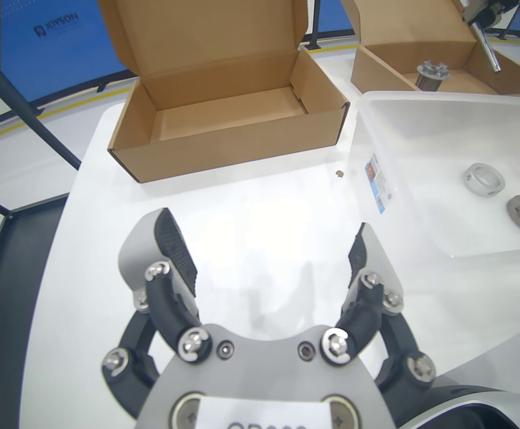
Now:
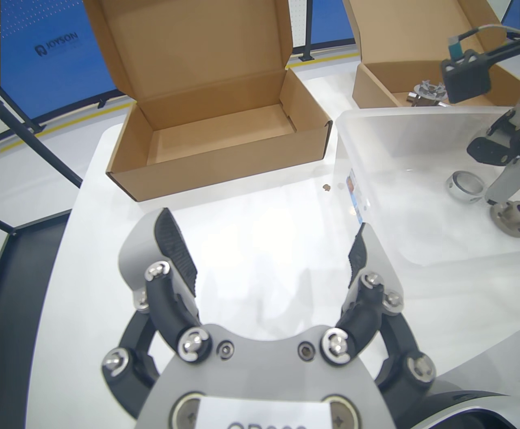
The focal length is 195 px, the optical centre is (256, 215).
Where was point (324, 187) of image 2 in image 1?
[337, 173]
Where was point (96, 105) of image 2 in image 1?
[96, 88]
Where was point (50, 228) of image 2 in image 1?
[47, 211]
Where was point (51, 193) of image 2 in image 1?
[50, 178]
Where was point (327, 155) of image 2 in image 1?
[340, 141]
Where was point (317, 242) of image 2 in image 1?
[330, 230]
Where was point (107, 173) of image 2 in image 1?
[109, 150]
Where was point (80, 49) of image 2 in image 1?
[81, 30]
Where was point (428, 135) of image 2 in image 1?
[448, 122]
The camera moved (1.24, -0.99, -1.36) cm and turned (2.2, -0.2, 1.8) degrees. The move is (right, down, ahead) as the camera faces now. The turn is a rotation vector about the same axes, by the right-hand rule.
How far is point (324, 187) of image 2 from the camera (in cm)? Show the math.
Same point in image 1: (337, 173)
Lens distortion: small
Corrected for the turn = (337, 173) rotated by (-2.2, 0.2, -1.8) degrees = (336, 178)
Disparity in x = 336 − 324 = 12 px
Pixels from centre = 336 − 256 = 80 px
Depth = (focal length × move right − pixels from centre × move ahead) ÷ disparity = (195 × 1.24 − 80 × (-1.36)) ÷ 12 = (241.8 − (-108.8)) ÷ 12 = 350.6 ÷ 12 = 29.2 cm
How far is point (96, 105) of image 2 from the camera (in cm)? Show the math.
Same point in image 1: (96, 88)
Lens distortion: too large to triangulate
Depth ≈ 190.3 cm
